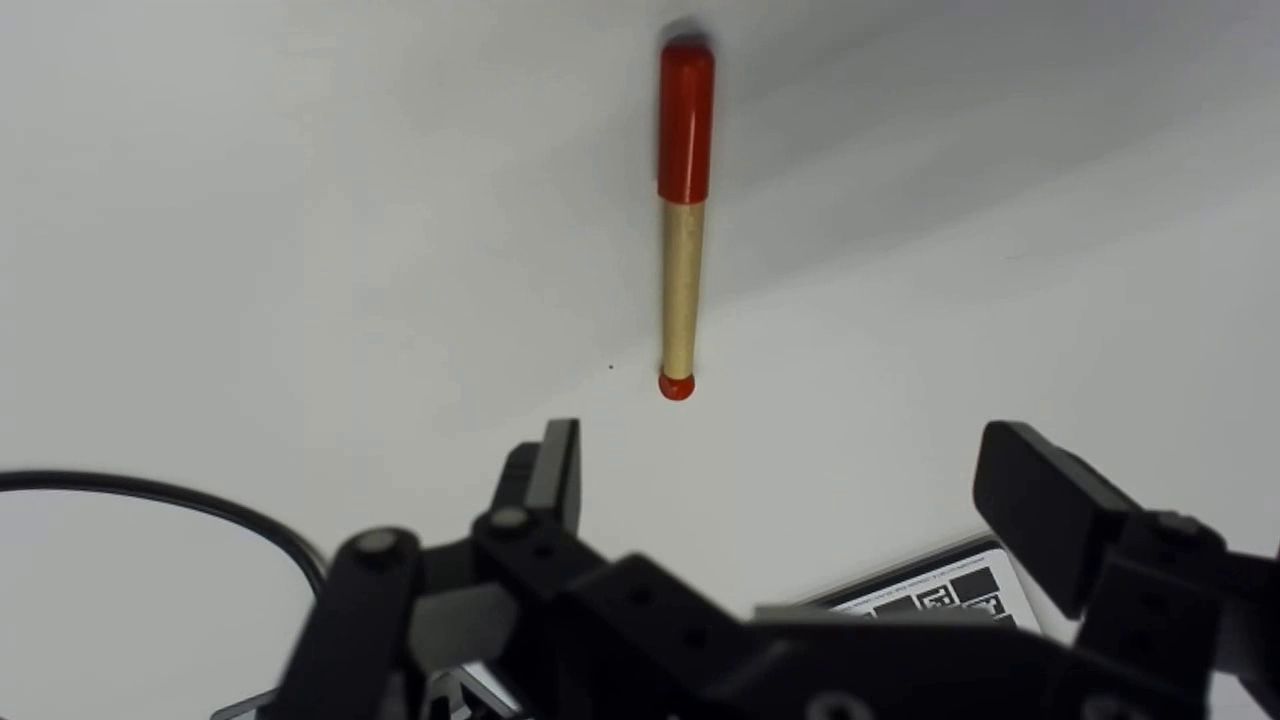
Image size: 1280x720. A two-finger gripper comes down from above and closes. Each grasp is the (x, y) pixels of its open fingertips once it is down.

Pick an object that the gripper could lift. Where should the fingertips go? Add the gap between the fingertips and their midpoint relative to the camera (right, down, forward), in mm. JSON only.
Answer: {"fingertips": [[633, 247], [732, 244]], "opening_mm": 35, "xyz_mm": [15, -40, 256]}

